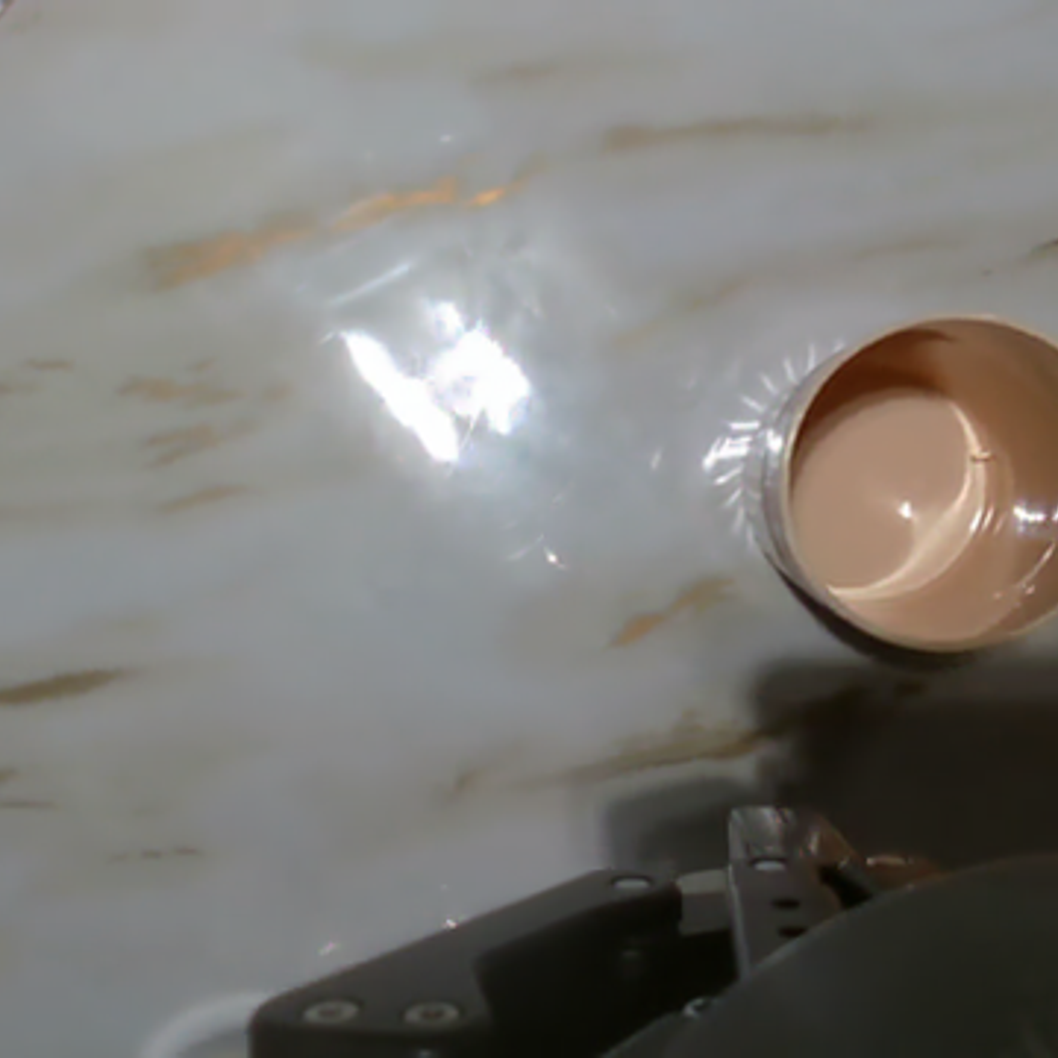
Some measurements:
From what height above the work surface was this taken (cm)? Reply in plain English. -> It's 42.4 centimeters up.
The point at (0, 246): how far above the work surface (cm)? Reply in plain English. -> Its height is 0.0 centimeters.
